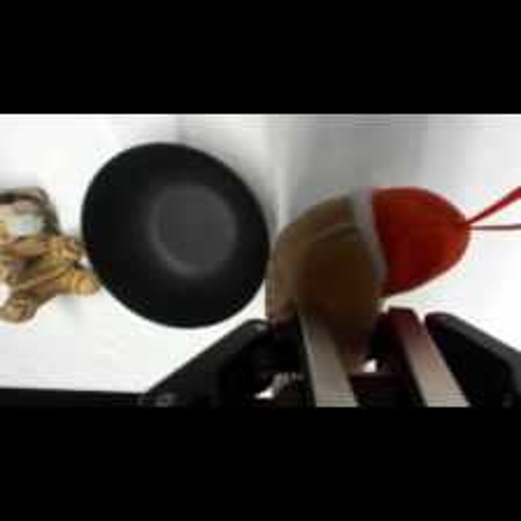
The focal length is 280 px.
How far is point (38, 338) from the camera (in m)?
0.384
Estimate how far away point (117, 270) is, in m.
0.283
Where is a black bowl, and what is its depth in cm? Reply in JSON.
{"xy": [173, 231], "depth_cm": 30.6}
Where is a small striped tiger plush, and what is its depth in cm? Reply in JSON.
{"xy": [38, 263], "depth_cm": 29.9}
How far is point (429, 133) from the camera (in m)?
0.250
